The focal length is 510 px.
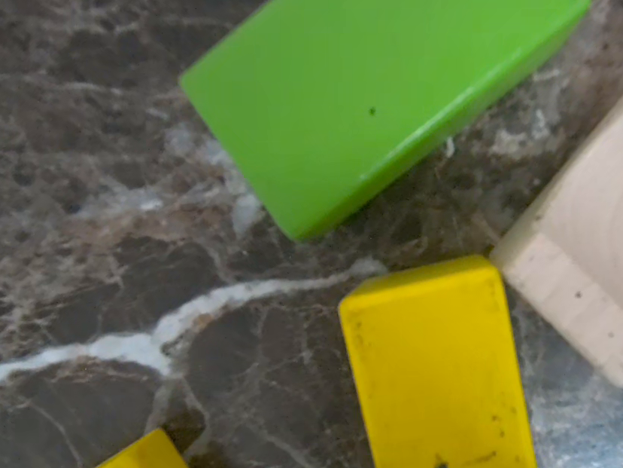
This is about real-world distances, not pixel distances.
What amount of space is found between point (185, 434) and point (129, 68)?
76mm

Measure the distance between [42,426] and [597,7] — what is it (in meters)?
0.152

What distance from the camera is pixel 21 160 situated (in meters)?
0.131

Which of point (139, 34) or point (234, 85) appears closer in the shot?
point (234, 85)

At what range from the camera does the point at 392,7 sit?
81 millimetres

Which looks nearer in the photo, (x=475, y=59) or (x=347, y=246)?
(x=475, y=59)

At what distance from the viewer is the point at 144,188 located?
12.5cm

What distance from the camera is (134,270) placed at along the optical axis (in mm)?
127

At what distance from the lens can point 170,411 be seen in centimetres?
12.6

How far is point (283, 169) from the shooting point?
0.282ft

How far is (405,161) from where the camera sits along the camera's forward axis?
86 millimetres

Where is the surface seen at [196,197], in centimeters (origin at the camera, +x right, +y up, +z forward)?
(-2.3, 0.7, 12.2)

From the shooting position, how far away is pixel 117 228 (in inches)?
4.99

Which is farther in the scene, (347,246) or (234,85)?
(347,246)

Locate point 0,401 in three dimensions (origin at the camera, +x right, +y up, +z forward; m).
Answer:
(-0.069, -0.037, 0.136)

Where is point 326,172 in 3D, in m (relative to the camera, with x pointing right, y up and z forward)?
(0.003, 0.009, 0.084)

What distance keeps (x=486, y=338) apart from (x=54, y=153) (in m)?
0.100

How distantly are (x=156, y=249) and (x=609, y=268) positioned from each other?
0.318ft

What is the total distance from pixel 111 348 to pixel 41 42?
6.2 cm

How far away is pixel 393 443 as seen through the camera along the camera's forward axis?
8.5 cm

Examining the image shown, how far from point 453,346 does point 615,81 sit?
65 millimetres
